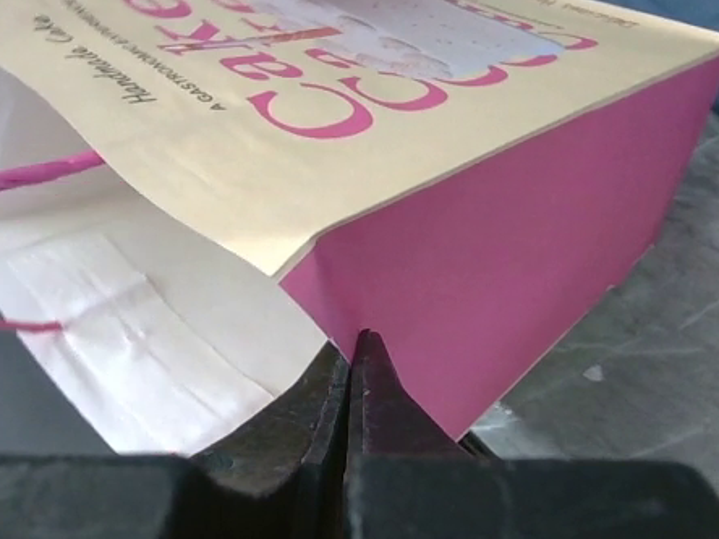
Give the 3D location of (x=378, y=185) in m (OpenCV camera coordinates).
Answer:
(0.004, -0.018, 0.135)

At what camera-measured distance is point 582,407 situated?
0.347 metres

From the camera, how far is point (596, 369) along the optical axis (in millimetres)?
346

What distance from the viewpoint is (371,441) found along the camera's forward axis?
0.272 ft

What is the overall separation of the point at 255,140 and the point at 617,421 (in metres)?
0.275

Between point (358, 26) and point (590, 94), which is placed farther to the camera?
point (358, 26)

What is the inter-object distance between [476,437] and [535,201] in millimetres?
224

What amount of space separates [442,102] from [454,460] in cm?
15.4

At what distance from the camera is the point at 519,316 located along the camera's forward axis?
0.718 feet

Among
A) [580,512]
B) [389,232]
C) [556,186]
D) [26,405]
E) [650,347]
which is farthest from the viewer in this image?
[26,405]

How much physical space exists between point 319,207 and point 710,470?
28.6cm

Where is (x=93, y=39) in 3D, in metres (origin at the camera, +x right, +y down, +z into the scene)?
(-0.074, -0.064, 0.179)

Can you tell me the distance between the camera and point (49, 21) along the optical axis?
0.604 ft

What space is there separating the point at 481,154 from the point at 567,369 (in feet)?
0.774

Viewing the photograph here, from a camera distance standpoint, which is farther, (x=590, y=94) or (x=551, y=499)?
(x=590, y=94)

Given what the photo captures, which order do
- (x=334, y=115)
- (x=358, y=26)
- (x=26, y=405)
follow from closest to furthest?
(x=334, y=115)
(x=358, y=26)
(x=26, y=405)

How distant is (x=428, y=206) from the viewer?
0.467ft

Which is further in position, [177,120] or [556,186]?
[556,186]

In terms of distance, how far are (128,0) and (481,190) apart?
13.5 centimetres

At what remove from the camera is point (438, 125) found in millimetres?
163

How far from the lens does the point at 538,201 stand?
185 mm

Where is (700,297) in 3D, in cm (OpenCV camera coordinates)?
(17.8, 1.4, 32.6)

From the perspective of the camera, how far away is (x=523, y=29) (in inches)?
9.74
